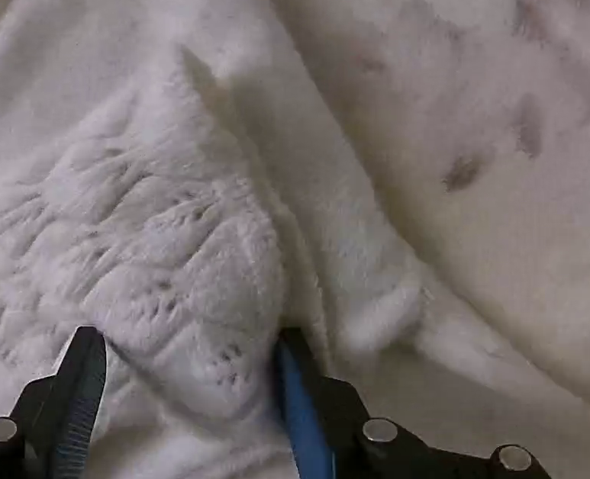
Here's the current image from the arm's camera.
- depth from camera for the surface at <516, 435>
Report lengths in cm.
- 14.4 cm
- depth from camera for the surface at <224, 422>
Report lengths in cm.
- 12.6 cm
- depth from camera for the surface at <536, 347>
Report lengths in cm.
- 15.5 cm
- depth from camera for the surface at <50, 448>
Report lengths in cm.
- 6.8 cm
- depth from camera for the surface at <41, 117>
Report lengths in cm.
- 13.7 cm
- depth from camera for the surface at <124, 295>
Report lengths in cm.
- 12.2 cm
